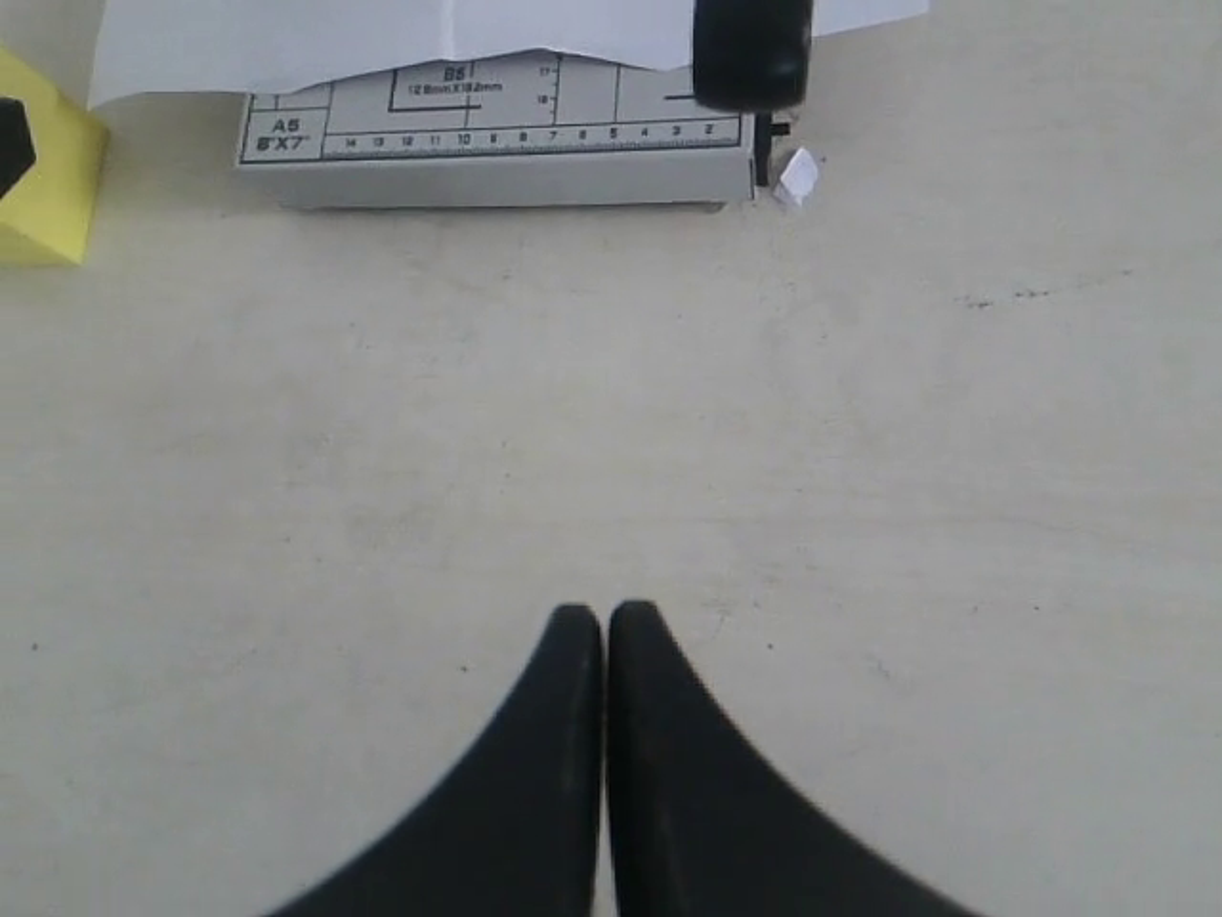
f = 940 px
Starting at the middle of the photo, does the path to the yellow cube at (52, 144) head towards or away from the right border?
away from
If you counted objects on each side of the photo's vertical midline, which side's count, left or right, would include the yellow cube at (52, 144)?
left
